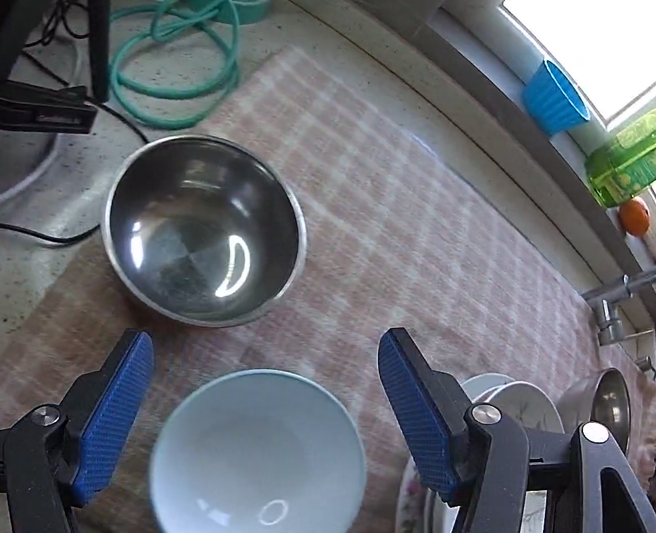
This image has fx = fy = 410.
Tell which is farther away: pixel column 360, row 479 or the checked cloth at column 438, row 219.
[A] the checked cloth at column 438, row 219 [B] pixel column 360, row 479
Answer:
[A]
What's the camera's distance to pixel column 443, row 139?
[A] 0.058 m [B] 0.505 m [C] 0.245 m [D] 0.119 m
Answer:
[B]
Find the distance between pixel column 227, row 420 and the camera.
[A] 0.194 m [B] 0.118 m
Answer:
[A]
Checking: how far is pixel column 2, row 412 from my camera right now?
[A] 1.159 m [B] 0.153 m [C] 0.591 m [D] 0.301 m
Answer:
[B]
